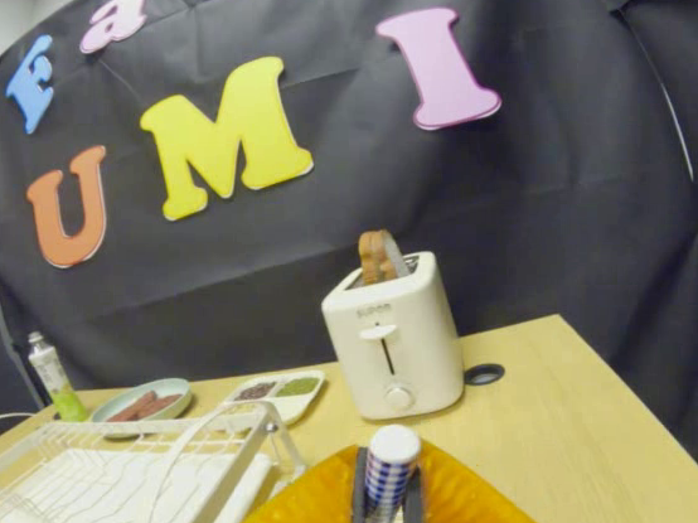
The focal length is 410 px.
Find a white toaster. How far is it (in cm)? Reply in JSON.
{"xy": [389, 320], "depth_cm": 39.3}
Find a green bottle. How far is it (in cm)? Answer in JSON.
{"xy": [64, 415], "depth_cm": 55.4}
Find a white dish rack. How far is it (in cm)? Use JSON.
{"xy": [98, 490], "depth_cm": 31.2}
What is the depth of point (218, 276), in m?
0.762
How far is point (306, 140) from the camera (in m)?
0.708
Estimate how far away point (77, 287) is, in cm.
78.6
